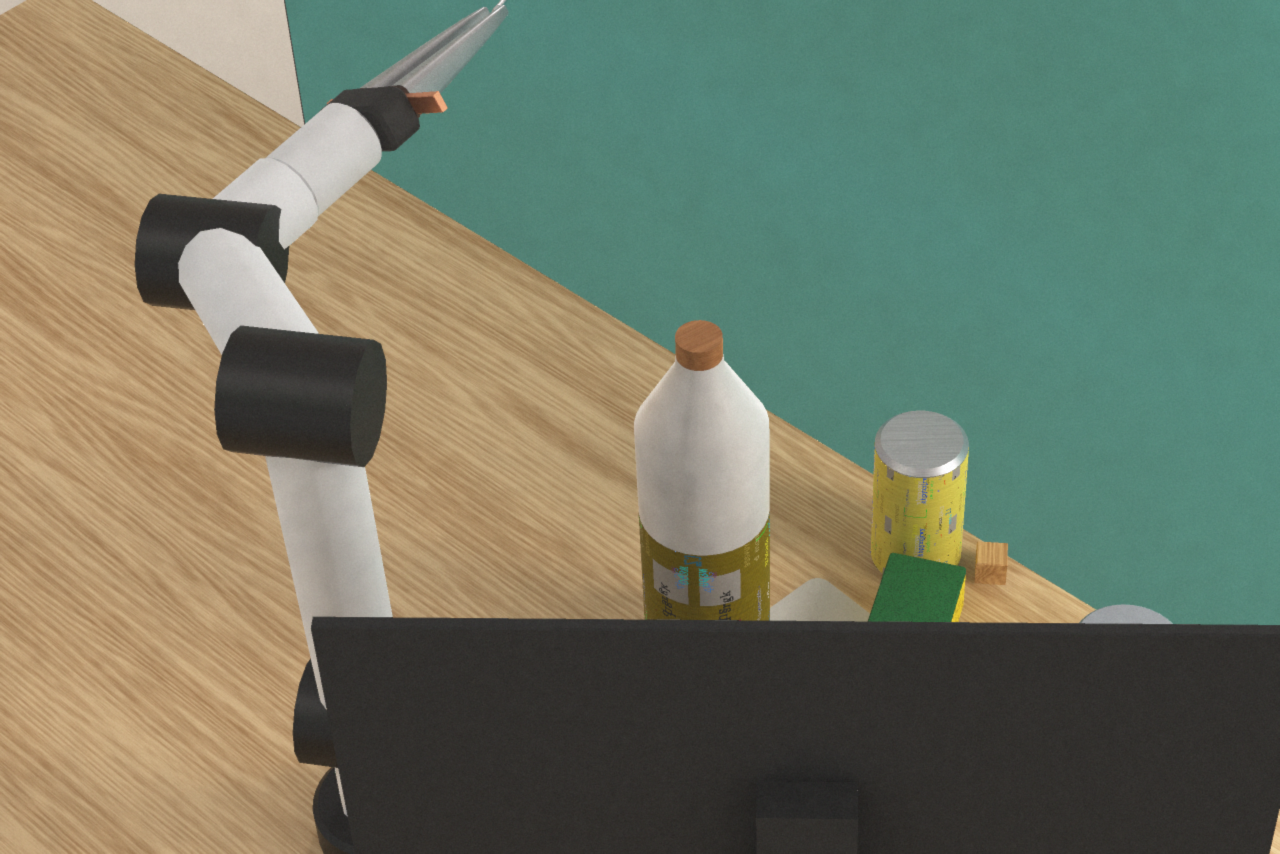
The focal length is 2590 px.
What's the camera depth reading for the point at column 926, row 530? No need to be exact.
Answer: 184 centimeters
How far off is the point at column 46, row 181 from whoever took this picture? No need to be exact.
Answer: 225 centimeters
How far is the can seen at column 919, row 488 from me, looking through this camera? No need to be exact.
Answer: 181 centimeters
